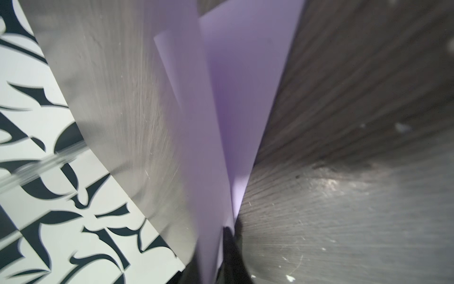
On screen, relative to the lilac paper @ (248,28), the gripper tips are lower.
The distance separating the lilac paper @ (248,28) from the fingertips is 99 millimetres.
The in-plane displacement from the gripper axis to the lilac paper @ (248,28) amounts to 14 millimetres right and 97 millimetres up.
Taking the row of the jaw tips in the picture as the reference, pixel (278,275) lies below it.
